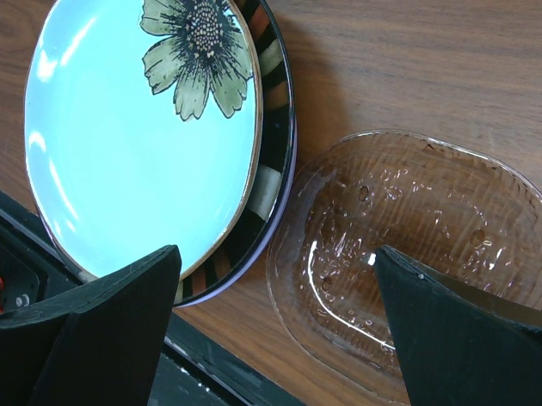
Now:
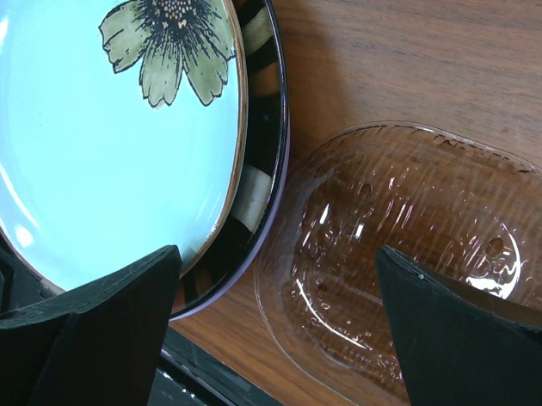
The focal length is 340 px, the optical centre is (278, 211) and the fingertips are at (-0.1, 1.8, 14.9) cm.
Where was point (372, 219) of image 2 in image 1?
[370, 217]
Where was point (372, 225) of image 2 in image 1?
[369, 222]
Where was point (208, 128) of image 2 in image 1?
[229, 137]
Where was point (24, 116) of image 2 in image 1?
[74, 131]
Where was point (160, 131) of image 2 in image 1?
[189, 140]
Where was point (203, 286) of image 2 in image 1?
[222, 273]
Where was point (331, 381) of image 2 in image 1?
[337, 367]
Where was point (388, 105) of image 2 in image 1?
[381, 118]
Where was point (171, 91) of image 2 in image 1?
[200, 107]
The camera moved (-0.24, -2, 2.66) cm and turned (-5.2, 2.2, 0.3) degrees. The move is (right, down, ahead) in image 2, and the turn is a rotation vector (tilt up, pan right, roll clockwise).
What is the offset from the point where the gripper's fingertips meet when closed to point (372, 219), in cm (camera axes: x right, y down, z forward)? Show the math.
In image 1: (370, 217)
Lens distortion: small
Corrected for the turn = (370, 217) rotated by (5.2, -2.2, -0.3) degrees = (356, 186)
Disparity in y = 186 - 219 = -33 px
Pixels from centre = 186 - 211 = -25 px
Depth = (focal length * move down - pixels from centre * move ahead) / disparity = (340 * (-2) - (-25) * 2.66) / (-33) = (-680 - (-66.5)) / (-33) = -613.5 / (-33) = 18.6 cm
Right of the camera = (x - centre x) * depth / focal length = (372 - 278) * 18.6 / 340 = 5.1 cm
Down from the camera = (y - centre y) * depth / focal length = (219 - 211) * 18.6 / 340 = 0.4 cm
From the fingertips = (right, down, depth) - fingertips = (5.1, 0.4, 18.6) - (-0.1, 1.8, 14.9) = (5.2, -1.4, 3.7) cm
Would closing now pinch that exact spot? no
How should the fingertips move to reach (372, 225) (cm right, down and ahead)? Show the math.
In image 1: (369, 222)
Lens distortion: small
Corrected for the turn = (369, 222) rotated by (5.2, -2.2, -0.3) degrees = (355, 191)
Disparity in y = 191 - 225 = -34 px
Pixels from centre = 191 - 211 = -20 px
Depth = (focal length * move down - pixels from centre * move ahead) / disparity = (340 * (-2) - (-20) * 2.66) / (-34) = (-680 - (-53.2)) / (-34) = -626.8 / (-34) = 18.4 cm
Right of the camera = (x - centre x) * depth / focal length = (372 - 278) * 18.4 / 340 = 5.1 cm
Down from the camera = (y - centre y) * depth / focal length = (225 - 211) * 18.4 / 340 = 0.8 cm
From the fingertips = (right, down, depth) - fingertips = (5.1, 0.8, 18.4) - (-0.1, 1.8, 14.9) = (5.2, -1.0, 3.5) cm
Would closing now pinch that exact spot? no
